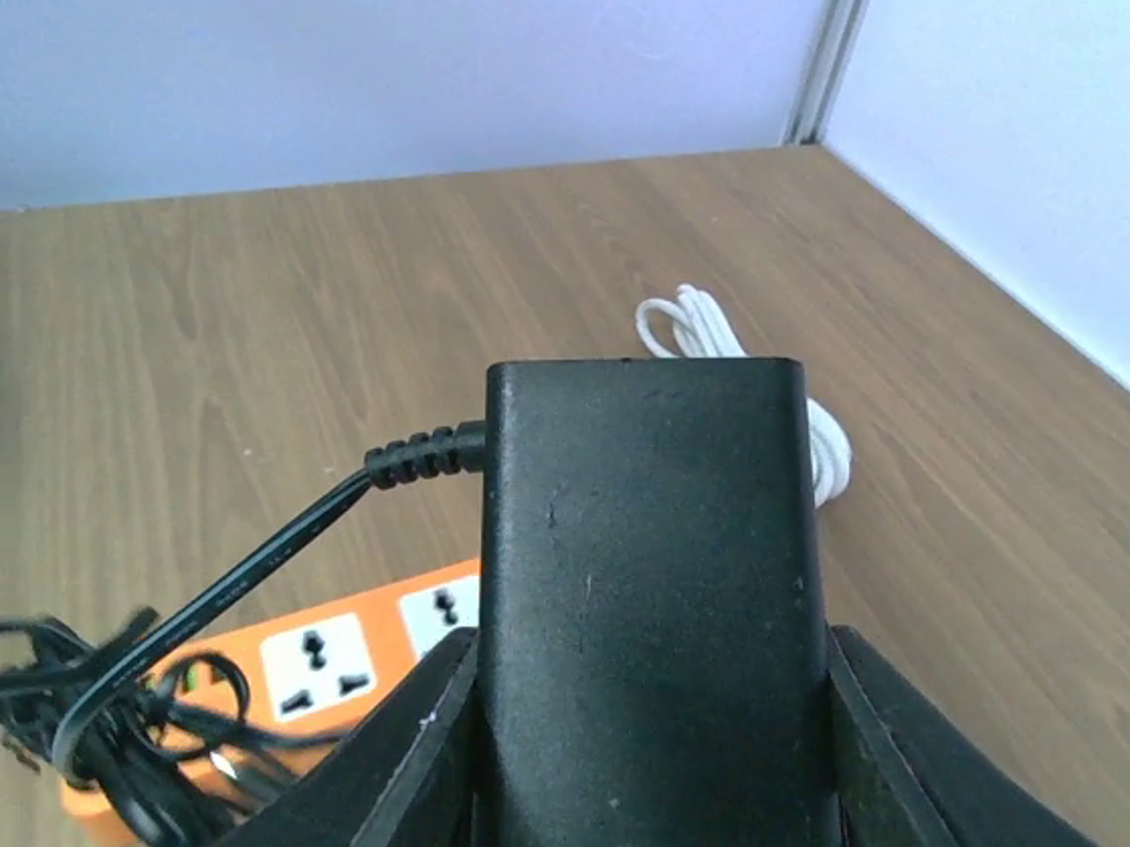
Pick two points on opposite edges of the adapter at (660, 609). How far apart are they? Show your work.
Real size: about 3.4 cm
Opposite edges: (482, 614), (821, 605)
Apparent size = sqrt((821 - 482)^2 + (614 - 605)^2) = 339 px
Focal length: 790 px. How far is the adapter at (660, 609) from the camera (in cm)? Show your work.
Depth = focal length * real size / apparent size = 790 * 3.4 / 339 = 7.9 cm
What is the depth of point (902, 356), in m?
0.543
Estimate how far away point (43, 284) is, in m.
0.447
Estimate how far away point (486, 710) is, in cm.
7.7
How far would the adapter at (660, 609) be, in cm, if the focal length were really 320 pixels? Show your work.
Depth = focal length * real size / apparent size = 320 * 3.4 / 339 = 3.2 cm
